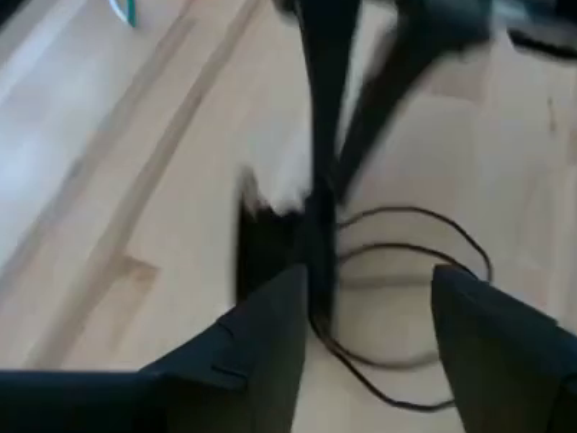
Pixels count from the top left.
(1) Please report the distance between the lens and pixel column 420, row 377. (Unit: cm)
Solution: 18.7 cm
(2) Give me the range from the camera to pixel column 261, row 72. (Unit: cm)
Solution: 29.3 cm
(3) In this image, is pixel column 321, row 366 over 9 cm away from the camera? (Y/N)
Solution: Y
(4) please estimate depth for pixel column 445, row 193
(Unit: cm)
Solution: 22.5 cm
